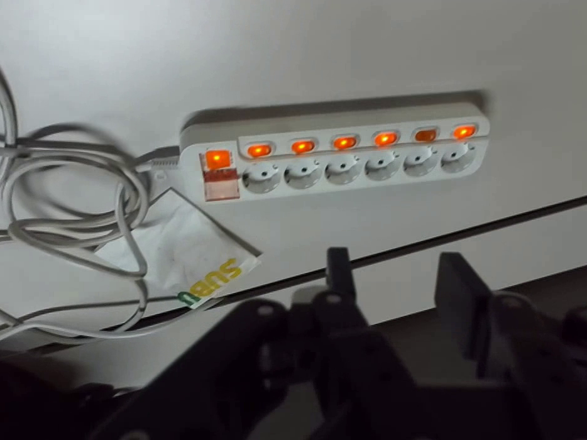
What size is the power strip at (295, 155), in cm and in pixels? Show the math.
Real size: about 31.7 cm
Edge pixels: (178, 166), (488, 139)
Apparent size = sqrt((488 - 178)^2 + (166 - 139)^2) = 311 px
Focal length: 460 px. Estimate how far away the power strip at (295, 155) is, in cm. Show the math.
Depth = focal length * real size / apparent size = 460 * 31.7 / 311 = 46.9 cm
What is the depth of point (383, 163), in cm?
49.7
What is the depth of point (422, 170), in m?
0.504
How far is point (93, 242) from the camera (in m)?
0.504
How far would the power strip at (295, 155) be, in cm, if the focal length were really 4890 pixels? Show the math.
Depth = focal length * real size / apparent size = 4890 * 31.7 / 311 = 498.4 cm
